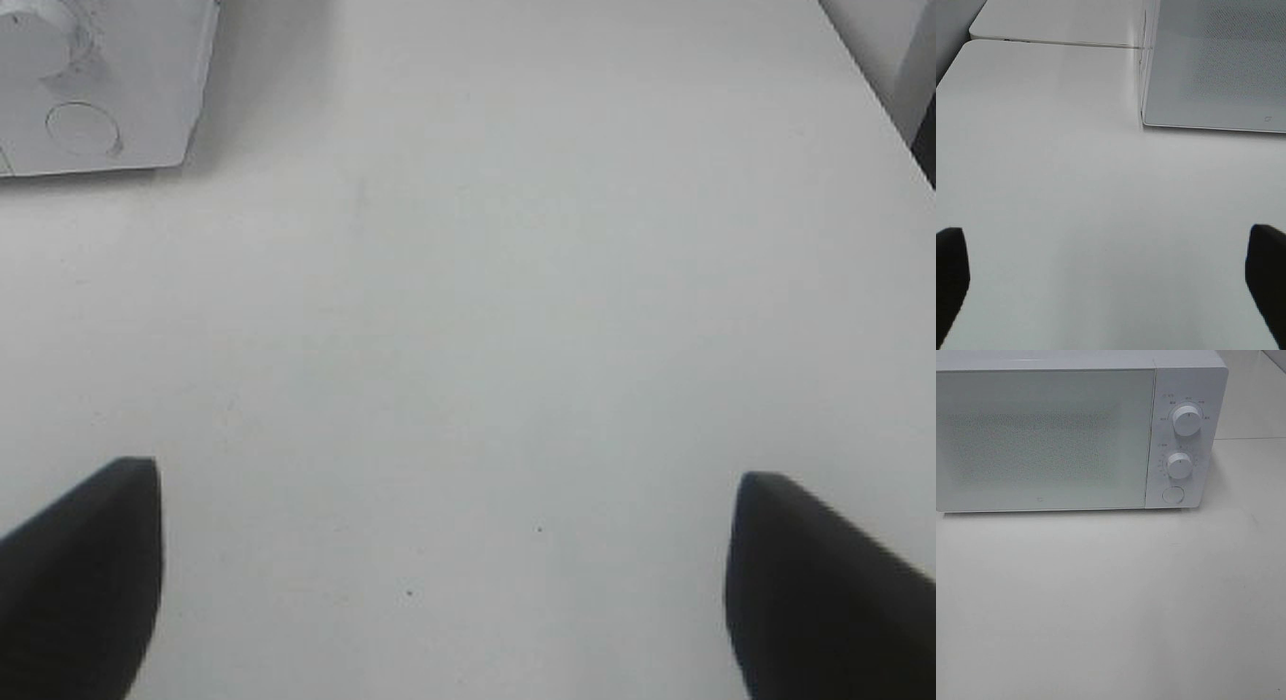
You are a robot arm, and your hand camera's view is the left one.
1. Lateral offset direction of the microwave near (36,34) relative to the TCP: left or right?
Left.
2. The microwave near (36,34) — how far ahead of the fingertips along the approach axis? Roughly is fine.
0.35 metres.
